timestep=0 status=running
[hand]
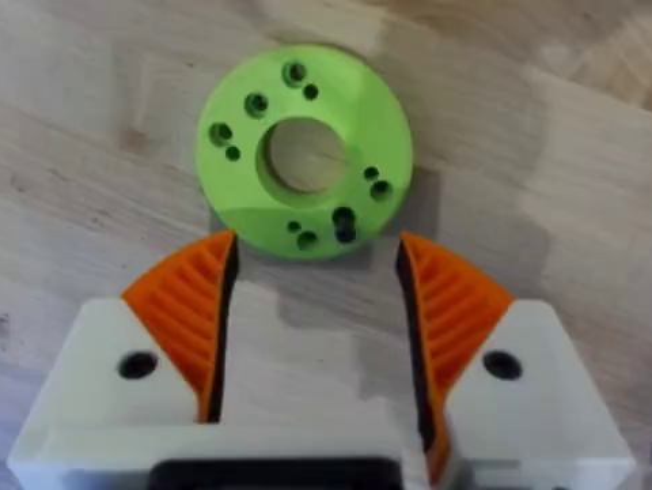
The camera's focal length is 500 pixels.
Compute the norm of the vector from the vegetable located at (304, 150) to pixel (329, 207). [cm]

3.0

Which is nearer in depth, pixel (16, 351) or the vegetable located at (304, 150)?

vegetable located at (304, 150)

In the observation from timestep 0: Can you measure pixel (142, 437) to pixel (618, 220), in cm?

21.3

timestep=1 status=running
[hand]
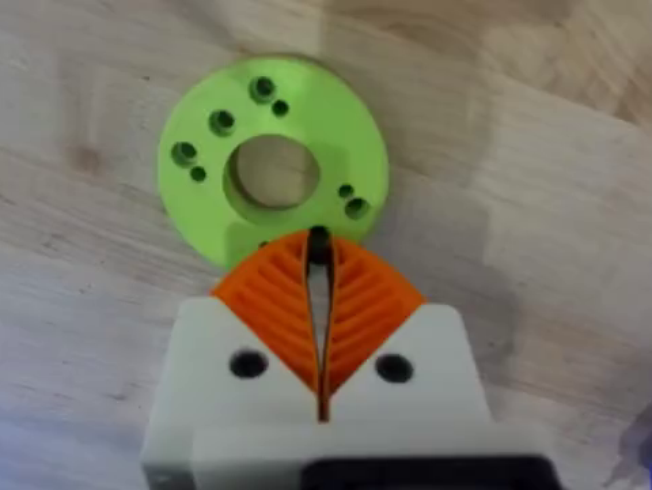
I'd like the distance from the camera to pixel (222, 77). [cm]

17.6

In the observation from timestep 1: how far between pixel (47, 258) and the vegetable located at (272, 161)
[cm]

11.6

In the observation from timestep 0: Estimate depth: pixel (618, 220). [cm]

22.6

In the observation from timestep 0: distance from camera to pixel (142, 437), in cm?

11.1

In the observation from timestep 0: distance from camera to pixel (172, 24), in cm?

20.4

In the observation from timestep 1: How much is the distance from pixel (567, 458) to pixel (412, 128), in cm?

21.1

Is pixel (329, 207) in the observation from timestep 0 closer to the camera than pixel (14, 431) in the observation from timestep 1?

Yep

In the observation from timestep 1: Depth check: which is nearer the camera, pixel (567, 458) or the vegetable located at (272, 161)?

vegetable located at (272, 161)

